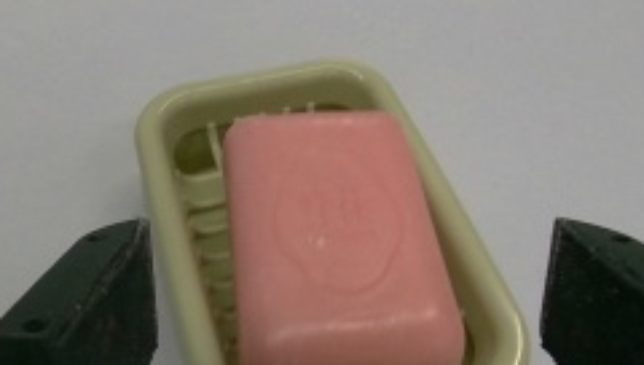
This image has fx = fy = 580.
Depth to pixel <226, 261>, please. Looks like 17 cm.
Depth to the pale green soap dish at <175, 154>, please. Looks like 18 cm.
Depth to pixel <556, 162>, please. Looks like 23 cm.
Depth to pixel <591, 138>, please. Looks like 24 cm.
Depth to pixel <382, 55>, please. Looks like 25 cm.
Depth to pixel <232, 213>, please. Looks like 15 cm.
